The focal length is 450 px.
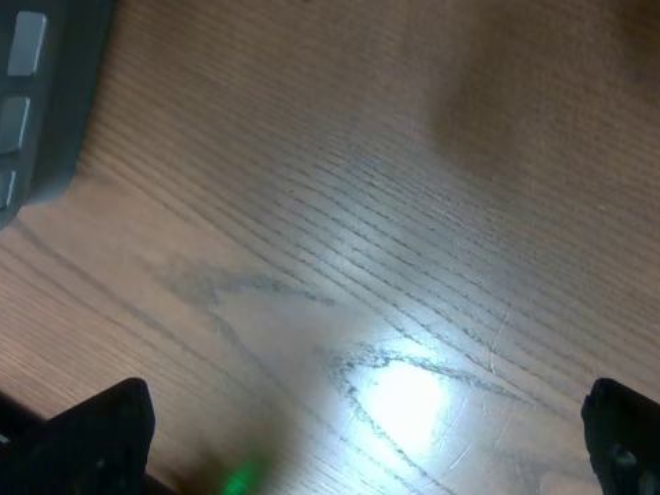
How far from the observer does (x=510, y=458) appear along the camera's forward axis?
22.3cm

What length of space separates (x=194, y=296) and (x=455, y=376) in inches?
5.87

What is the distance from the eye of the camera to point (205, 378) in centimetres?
27.3

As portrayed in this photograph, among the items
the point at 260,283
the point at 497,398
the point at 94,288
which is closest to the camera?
the point at 497,398

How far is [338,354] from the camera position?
238mm

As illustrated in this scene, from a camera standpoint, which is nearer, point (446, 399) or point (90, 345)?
point (446, 399)

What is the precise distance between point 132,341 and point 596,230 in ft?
0.864

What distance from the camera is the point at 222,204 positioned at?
0.236m

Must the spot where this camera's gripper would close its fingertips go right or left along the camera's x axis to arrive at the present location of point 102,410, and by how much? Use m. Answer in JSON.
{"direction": "left", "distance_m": 0.048}

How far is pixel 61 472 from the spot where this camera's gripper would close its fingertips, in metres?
0.053

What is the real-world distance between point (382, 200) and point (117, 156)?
147 millimetres

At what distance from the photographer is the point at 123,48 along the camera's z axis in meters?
0.229

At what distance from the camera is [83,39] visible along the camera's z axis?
0.700ft

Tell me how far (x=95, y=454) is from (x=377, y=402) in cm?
17.7

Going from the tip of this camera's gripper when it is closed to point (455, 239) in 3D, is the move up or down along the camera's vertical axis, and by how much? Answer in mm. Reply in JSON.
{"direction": "up", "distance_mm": 37}

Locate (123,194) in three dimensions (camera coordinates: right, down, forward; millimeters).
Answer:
(-114, -29, 254)

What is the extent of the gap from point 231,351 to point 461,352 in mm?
129

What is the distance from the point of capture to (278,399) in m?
0.259

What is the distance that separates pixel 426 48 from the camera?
184 mm

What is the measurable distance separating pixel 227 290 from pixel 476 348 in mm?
135

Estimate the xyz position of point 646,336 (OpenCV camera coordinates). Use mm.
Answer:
(140, 39, 185)

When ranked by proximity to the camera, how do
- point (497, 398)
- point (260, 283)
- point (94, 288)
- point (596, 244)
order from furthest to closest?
point (94, 288) > point (260, 283) > point (497, 398) > point (596, 244)

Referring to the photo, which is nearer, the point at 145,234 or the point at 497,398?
the point at 497,398

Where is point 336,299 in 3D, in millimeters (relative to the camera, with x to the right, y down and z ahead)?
(4, 26, 230)

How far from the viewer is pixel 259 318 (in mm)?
248

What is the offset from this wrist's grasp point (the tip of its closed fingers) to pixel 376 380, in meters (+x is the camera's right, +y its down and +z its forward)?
(0.019, 0.036, 0.140)

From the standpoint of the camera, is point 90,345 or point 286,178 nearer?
point 286,178
